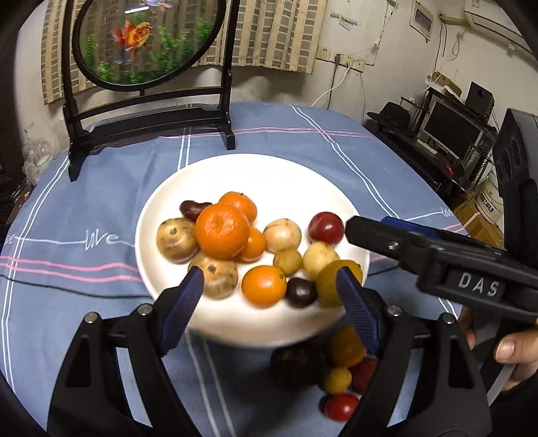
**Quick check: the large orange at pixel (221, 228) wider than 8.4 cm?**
no

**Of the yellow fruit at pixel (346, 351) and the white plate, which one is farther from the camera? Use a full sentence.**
When the white plate and the yellow fruit at pixel (346, 351) are compared by camera distance, the farther is the white plate.

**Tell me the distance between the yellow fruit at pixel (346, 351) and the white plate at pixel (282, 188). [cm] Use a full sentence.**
The direct distance between the yellow fruit at pixel (346, 351) and the white plate at pixel (282, 188) works out to 22.0 cm.

